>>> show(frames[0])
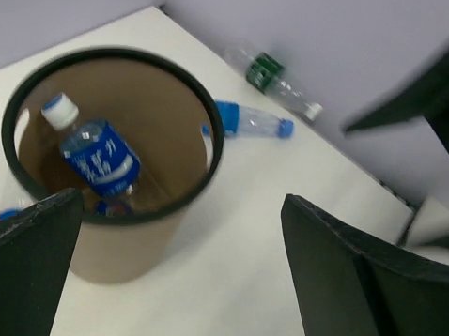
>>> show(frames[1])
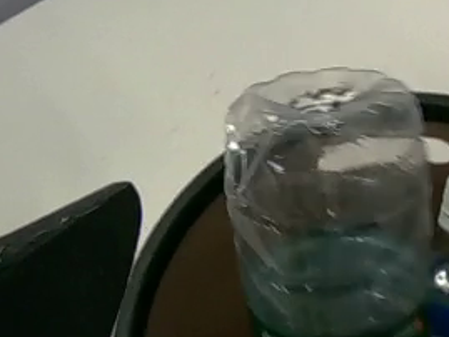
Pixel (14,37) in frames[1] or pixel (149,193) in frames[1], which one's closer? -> Pixel (149,193) in frames[1].
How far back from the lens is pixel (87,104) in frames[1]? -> 68.9 centimetres.
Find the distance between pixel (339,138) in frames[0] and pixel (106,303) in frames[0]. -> 54.3 centimetres.
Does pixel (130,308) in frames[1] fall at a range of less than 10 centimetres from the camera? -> No.
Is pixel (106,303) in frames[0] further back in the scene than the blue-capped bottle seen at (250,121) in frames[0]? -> No.
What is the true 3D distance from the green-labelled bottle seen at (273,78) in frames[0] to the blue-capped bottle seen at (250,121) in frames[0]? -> 11.3 centimetres.
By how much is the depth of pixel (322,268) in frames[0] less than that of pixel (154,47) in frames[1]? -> 61.3 centimetres.
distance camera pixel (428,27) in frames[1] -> 63.3 centimetres.
